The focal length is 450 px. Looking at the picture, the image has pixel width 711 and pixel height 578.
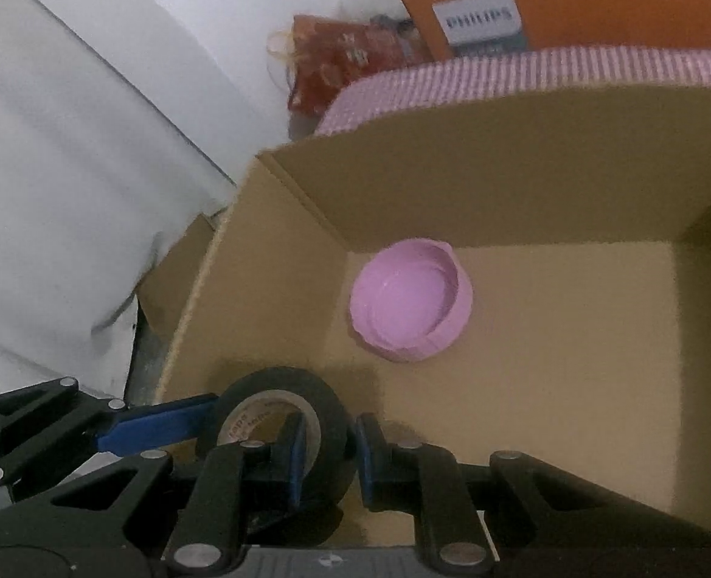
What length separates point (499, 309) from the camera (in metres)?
0.254

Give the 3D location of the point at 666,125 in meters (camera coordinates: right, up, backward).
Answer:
(0.136, 0.073, -0.156)

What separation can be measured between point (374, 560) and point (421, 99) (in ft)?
1.291

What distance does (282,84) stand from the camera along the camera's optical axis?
40.09 inches

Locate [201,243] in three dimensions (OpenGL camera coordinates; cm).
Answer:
(-42.0, 12.9, -119.8)

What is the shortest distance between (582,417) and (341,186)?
0.185 m

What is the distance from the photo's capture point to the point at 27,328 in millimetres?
845

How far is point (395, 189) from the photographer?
0.255 metres

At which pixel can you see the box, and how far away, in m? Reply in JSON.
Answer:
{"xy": [516, 168], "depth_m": 0.214}

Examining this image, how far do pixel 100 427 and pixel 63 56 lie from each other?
1.066 metres

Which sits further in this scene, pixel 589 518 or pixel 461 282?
pixel 461 282

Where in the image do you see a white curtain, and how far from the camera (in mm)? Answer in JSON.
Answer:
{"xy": [0, 174], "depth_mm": 756}

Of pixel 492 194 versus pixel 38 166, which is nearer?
pixel 492 194

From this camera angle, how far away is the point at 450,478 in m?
0.081

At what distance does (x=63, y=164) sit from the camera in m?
0.885

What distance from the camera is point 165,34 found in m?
0.782

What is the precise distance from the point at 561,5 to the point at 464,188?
0.352 metres

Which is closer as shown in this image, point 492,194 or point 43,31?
point 492,194

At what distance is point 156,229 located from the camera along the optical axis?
3.740 ft
